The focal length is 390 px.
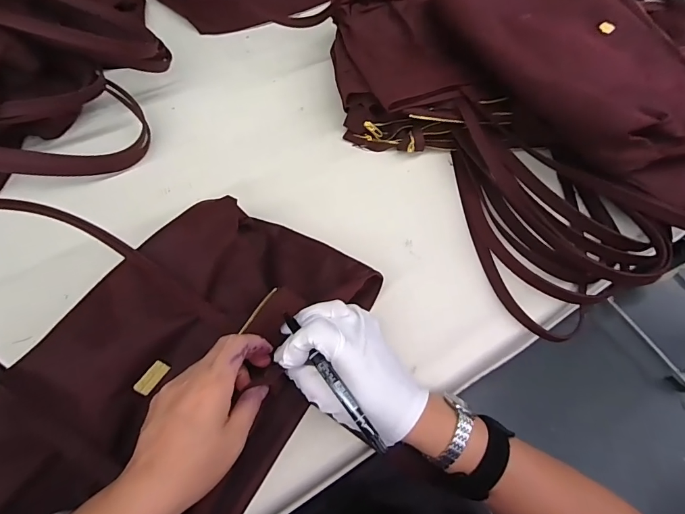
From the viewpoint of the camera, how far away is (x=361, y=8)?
53.1 cm

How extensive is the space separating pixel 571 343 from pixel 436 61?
99.4cm

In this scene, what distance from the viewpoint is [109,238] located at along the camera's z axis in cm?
36.4

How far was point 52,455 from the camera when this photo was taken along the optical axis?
30.6 centimetres

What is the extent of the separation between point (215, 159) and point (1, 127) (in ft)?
0.77

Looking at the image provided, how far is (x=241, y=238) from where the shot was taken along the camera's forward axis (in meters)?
0.38

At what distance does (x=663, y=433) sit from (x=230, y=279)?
124.7 cm

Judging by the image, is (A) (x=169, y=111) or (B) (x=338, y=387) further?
(A) (x=169, y=111)

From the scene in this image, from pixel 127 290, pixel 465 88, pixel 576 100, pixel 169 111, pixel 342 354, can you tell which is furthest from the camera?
pixel 169 111

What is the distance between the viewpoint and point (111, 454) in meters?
0.33

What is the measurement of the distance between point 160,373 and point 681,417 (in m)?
1.27

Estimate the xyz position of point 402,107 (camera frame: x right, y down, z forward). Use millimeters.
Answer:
(73, -180, 471)

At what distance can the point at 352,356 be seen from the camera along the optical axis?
305 mm

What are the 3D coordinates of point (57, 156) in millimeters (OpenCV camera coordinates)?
(-339, -120, 479)

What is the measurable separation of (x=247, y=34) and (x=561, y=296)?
0.59 metres

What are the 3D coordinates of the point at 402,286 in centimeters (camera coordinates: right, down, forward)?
(6.6, 3.2, 42.4)

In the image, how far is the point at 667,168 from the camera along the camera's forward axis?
410 mm

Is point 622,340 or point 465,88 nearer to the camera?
point 465,88

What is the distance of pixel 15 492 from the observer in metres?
0.29

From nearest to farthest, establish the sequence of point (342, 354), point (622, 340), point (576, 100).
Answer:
point (342, 354), point (576, 100), point (622, 340)

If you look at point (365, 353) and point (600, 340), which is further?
point (600, 340)

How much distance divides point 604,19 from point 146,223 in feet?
2.06

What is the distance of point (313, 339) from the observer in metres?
0.30
